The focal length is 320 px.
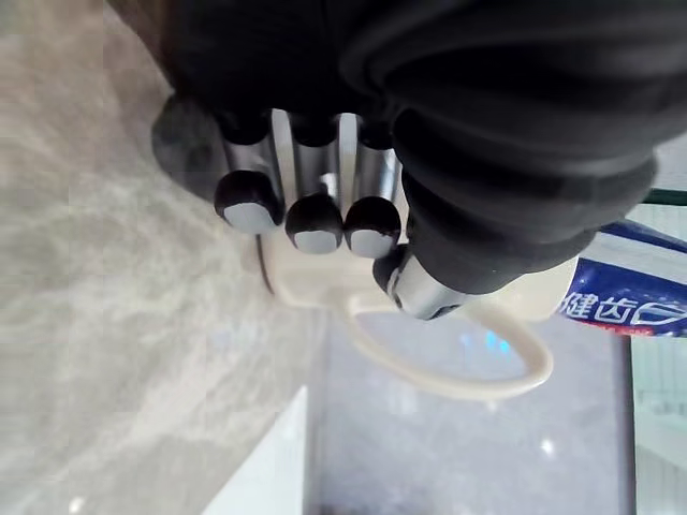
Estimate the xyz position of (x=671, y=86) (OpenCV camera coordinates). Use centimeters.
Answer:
(3.8, -2.2, 3.8)

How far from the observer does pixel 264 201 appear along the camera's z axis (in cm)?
9.5

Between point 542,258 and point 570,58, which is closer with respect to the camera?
point 570,58

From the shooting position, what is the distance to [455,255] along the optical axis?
73 millimetres

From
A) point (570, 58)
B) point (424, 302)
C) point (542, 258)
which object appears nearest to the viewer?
point (570, 58)

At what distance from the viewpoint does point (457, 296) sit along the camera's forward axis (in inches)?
3.61

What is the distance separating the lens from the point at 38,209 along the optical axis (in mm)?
49

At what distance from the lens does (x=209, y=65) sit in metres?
0.068

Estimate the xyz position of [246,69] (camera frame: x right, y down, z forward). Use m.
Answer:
(-0.023, -0.042, 0.068)

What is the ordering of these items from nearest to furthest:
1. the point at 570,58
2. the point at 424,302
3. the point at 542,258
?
the point at 570,58 → the point at 542,258 → the point at 424,302

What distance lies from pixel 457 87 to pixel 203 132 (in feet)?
0.237

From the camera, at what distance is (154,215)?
0.074 m

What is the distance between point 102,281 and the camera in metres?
0.061

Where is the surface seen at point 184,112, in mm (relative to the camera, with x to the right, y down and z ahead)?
(-43, -39, 82)

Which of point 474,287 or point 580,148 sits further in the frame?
point 474,287

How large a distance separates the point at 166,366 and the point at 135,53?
0.070 metres

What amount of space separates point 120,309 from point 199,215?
0.115 ft

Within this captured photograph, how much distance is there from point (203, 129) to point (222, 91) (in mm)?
19

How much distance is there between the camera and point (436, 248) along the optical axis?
0.075m

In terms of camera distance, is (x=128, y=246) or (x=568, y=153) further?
(x=128, y=246)

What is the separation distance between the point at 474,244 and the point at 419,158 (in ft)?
0.068

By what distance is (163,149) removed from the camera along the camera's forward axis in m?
0.076

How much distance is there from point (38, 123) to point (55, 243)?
18 millimetres
